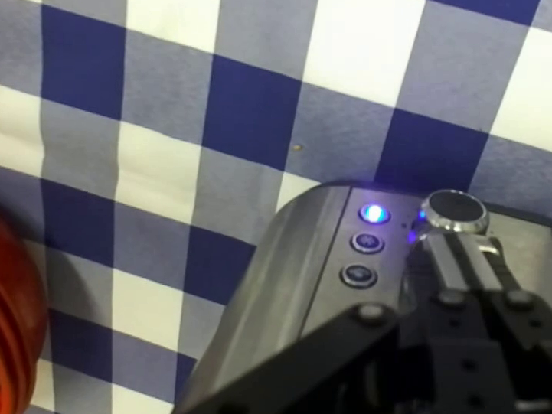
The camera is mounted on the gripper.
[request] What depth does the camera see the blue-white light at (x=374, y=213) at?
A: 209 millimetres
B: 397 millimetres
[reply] A
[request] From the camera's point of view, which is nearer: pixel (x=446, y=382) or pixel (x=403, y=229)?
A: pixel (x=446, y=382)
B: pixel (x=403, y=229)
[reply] A
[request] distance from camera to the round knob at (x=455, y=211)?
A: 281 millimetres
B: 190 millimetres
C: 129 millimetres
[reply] B
